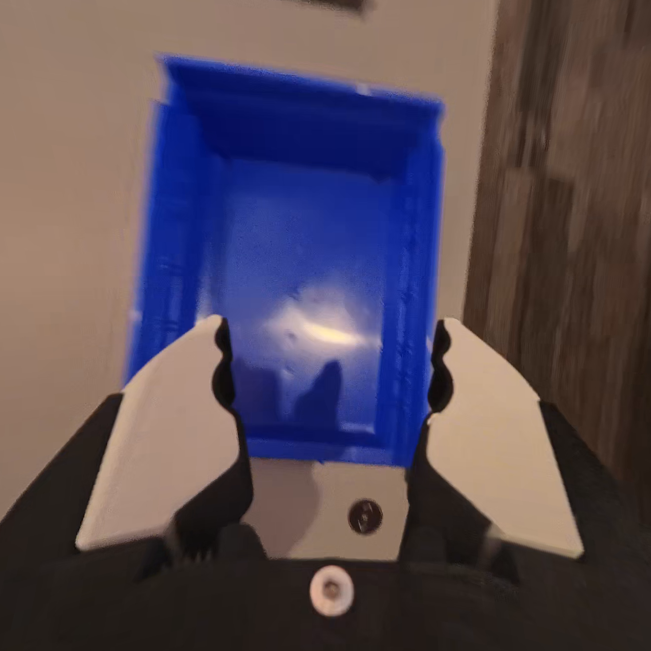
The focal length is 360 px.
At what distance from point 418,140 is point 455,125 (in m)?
0.107

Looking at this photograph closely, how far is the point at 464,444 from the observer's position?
0.243ft

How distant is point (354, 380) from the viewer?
35.7cm

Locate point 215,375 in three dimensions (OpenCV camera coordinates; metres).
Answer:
(-0.029, 0.014, 0.095)

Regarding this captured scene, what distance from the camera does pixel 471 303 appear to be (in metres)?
1.148

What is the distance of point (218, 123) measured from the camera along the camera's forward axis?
32.6 centimetres

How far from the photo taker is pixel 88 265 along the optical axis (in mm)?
350

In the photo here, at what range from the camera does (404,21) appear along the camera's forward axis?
1.308ft

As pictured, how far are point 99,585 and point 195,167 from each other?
33.8cm

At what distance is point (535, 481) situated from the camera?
6.6cm

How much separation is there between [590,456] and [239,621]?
0.237 ft

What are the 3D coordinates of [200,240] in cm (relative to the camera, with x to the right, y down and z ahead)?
(-11.8, -7.9, 34.7)

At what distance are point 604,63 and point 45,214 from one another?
172.5 cm

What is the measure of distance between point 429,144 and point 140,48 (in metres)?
0.305

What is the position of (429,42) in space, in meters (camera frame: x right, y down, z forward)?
(0.113, -0.302, 0.399)

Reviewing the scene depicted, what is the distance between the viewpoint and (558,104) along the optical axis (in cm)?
123.4

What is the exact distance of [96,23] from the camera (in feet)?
1.221
